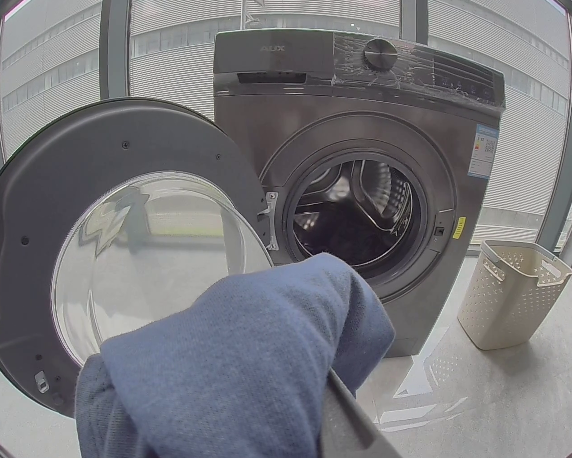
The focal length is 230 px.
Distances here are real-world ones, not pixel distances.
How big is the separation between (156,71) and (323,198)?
44.43 inches

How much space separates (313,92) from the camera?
1.227ft

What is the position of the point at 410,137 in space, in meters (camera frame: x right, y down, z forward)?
(0.236, -0.176, 0.398)

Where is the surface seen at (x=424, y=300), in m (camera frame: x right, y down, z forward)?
(0.371, 0.189, 0.548)

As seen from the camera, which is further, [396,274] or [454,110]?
[396,274]

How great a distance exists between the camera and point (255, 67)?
353 millimetres

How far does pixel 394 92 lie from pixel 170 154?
378 millimetres

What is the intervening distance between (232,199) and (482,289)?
34.90 inches

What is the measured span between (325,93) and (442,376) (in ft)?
2.810

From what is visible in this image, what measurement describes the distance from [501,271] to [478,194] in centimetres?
37.6

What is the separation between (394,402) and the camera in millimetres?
521

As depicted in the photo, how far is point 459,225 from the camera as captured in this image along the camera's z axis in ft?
1.497

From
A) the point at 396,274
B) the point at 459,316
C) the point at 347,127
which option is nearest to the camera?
the point at 347,127

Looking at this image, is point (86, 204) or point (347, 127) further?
point (347, 127)

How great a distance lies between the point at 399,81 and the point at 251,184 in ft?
1.045

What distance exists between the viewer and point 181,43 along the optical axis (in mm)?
955

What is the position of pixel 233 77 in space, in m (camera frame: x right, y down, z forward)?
(-0.092, -0.269, 0.367)

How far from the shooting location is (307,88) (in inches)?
14.64

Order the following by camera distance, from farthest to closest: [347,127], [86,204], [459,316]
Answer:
[459,316]
[347,127]
[86,204]

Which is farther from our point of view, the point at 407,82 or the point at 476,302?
the point at 476,302

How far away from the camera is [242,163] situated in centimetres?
35.1

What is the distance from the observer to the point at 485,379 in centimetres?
53.0

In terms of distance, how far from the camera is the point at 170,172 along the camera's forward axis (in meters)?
0.251
